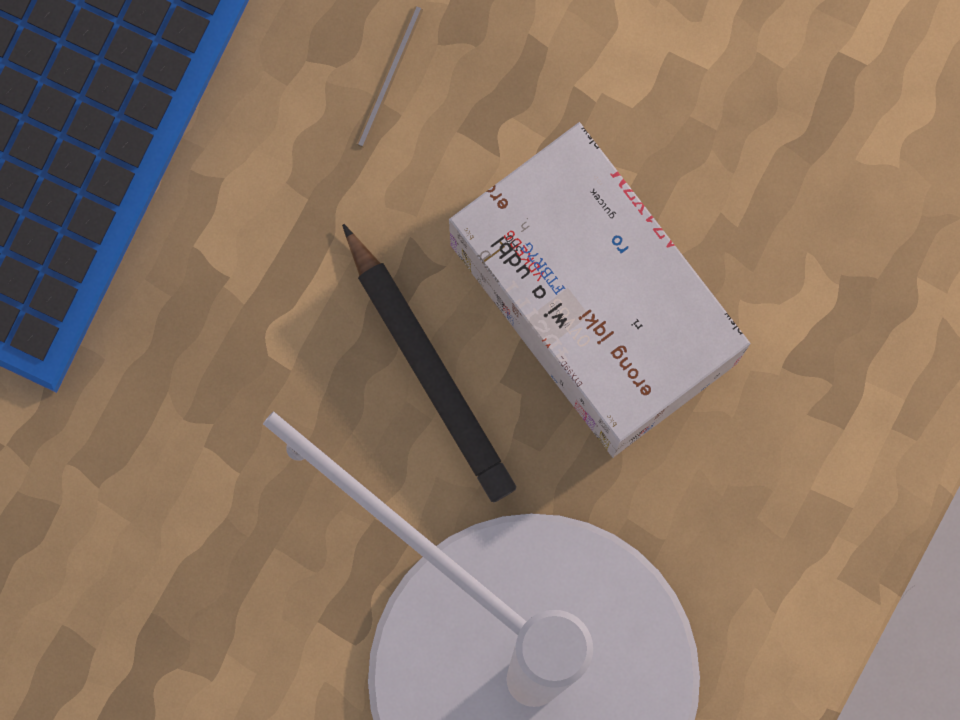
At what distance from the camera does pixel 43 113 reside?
144.6 cm

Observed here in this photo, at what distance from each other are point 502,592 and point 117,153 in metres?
0.26

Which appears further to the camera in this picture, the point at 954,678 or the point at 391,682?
the point at 954,678

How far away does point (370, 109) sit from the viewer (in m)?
1.46

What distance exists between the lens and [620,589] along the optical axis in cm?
142.3

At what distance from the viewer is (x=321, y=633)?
56.50 inches

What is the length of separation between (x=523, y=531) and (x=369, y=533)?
0.227 feet

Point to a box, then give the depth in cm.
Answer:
(596, 289), 137.8 cm

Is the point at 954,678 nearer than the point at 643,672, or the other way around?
the point at 643,672

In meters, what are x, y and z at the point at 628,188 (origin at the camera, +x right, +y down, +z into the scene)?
(0.063, -0.073, 1.384)

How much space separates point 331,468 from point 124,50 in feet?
1.51

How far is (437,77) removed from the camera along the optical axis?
146.5 cm

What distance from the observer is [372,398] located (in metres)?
1.45

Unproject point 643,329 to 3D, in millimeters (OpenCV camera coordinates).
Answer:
(69, -13, 1376)

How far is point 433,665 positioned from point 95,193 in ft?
0.84

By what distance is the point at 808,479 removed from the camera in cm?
144.3

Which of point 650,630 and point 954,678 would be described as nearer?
point 650,630

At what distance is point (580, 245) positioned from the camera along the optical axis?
4.530 feet
